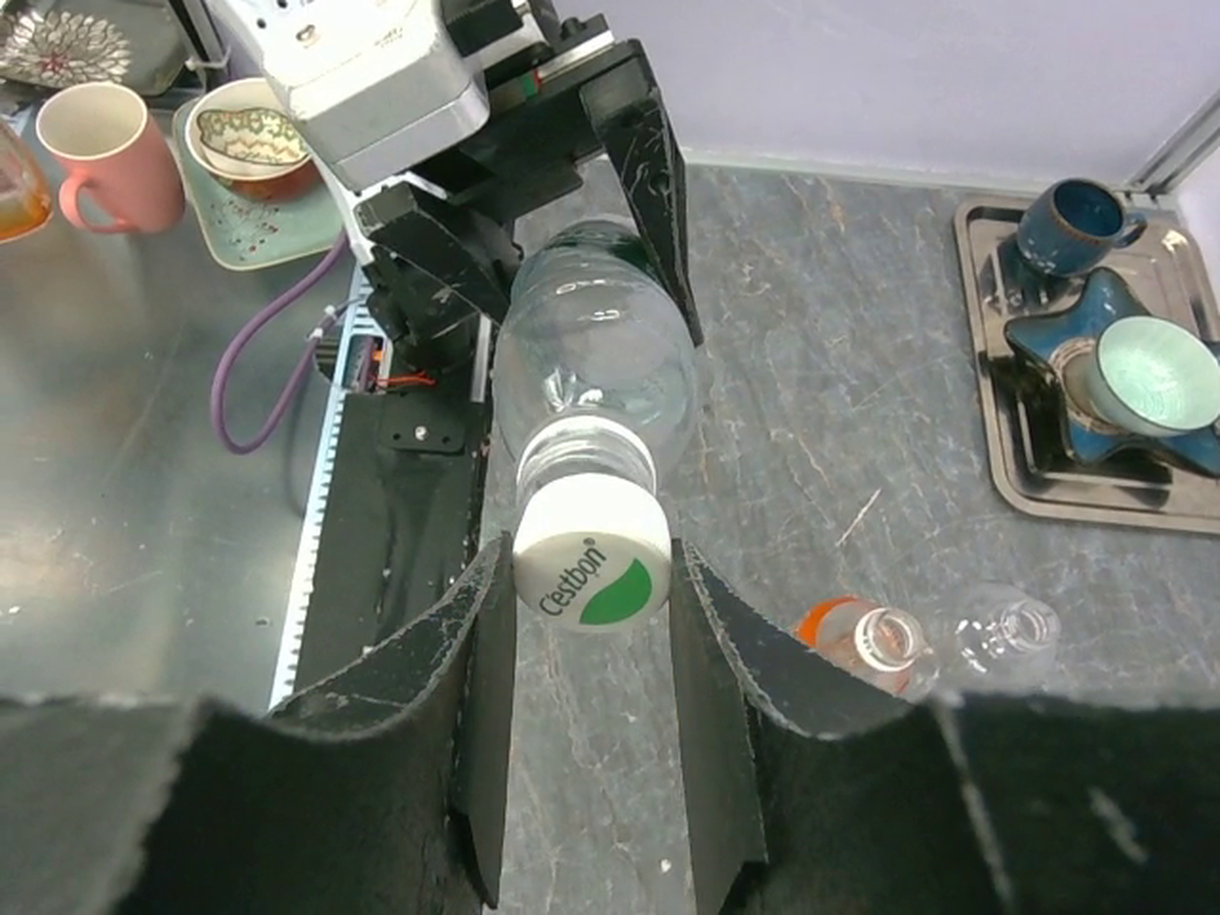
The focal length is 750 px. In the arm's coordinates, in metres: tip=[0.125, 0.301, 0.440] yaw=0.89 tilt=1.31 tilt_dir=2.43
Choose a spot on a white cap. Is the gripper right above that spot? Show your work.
White cap: pixel (591, 548)
Going straight down, the gripper lands at: (596, 563)
Error right in the image ≈ -0.002 m
Error up in the image ≈ -0.003 m
Image right, in the arm's axes = (cos(yaw), sin(yaw)) = (cos(0.89), sin(0.89)) = (0.629, 0.777)
Image up, in the arm's axes = (-sin(yaw), cos(yaw)) = (-0.777, 0.629)
Move = error right * image right + error up * image up = -0.002 * (0.629, 0.777) + (-0.003) * (-0.777, 0.629) = (0.001, -0.003) m
Target = tip + move = (0.125, 0.301) + (0.001, -0.003) = (0.126, 0.298) m
Distance to move = sqrt(0.001^2 + (-0.003)^2) = 0.003 m
Lined up (within 0.02 m)? 0.003 < 0.02, so yes
